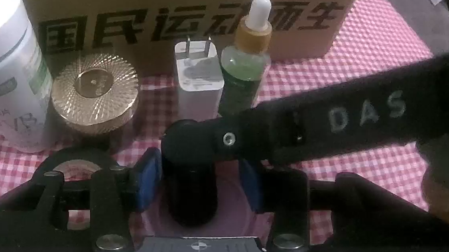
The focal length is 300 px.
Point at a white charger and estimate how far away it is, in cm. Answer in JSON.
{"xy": [199, 78], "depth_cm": 17.9}
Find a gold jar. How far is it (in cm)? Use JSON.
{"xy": [96, 94], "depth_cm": 16.8}
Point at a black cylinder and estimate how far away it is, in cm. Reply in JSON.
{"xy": [192, 198], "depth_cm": 13.7}
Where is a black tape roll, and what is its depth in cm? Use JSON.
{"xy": [78, 167], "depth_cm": 16.9}
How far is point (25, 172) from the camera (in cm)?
17.1
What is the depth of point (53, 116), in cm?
17.3
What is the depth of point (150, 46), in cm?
20.8
